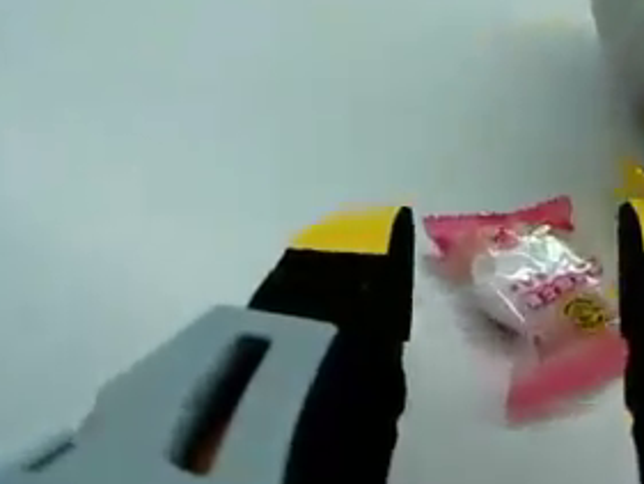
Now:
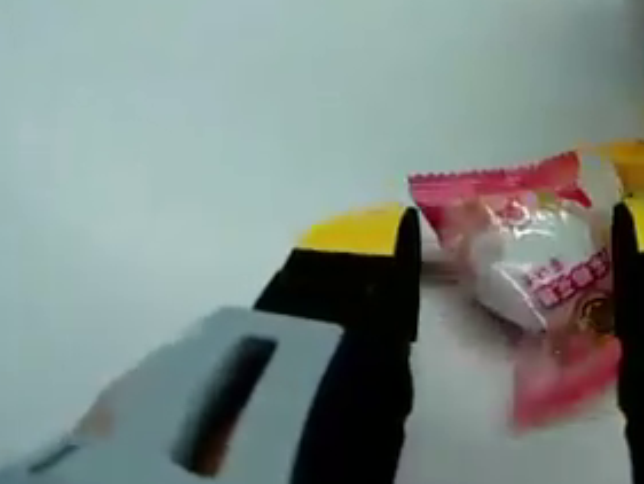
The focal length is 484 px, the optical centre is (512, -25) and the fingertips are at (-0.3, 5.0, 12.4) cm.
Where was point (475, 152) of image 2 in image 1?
[465, 187]
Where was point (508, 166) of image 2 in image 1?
[498, 209]
